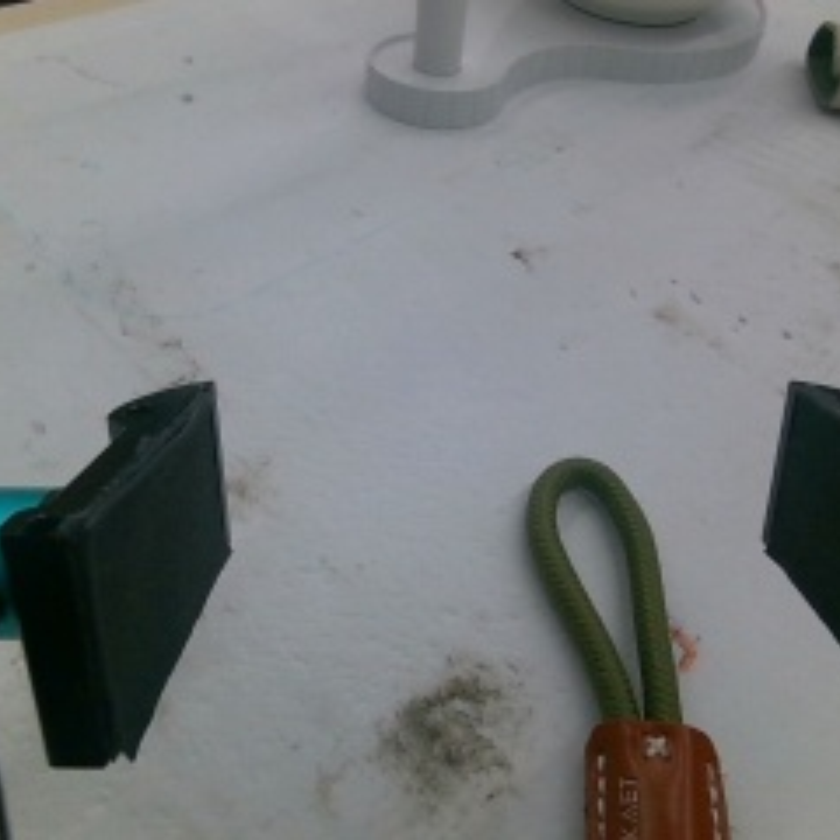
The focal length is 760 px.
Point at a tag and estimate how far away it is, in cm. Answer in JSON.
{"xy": [656, 778], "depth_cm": 13.1}
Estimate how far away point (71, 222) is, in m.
0.243
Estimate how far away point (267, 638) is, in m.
0.155
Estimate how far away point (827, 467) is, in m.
0.094
